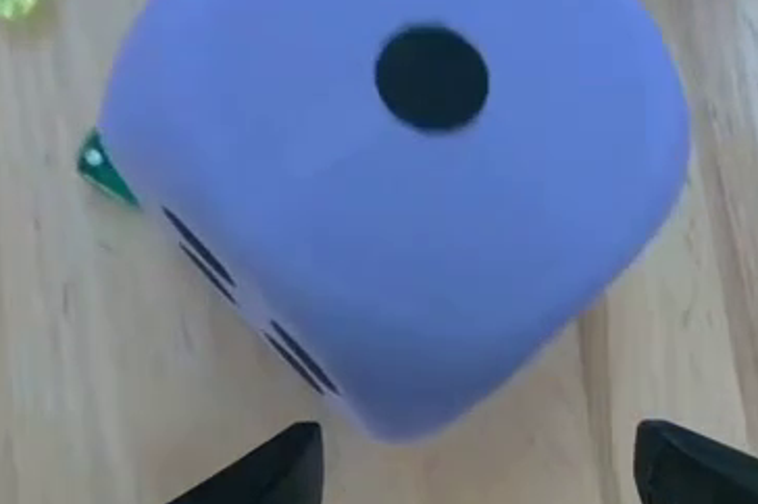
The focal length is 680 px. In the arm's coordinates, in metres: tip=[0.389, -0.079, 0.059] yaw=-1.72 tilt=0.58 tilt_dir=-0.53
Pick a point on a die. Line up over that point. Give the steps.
Die: at (396, 175)
Going straight down, the gripper lands at: (402, 445)
Error right in the picture: about -0.018 m
Error up in the picture: about 0.035 m
Picture right, in the arm's axes = (cos(yaw), sin(yaw)) = (cos(-1.72), sin(-1.72)) = (-0.149, -0.989)
Picture up, in the arm's axes = (-sin(yaw), cos(yaw)) = (0.989, -0.149)
Move = error right * picture right + error up * picture up = -0.018 * (-0.149, -0.989) + 0.035 * (0.989, -0.149) = (0.037, 0.013) m
Goal = tip + move = (0.389, -0.079) + (0.037, 0.013) = (0.426, -0.066) m
Distance to move = sqrt(0.037^2 + 0.013^2) = 0.039 m
Lined up to begin with (within 0.02 m)? 0.039 >= 0.02, so no
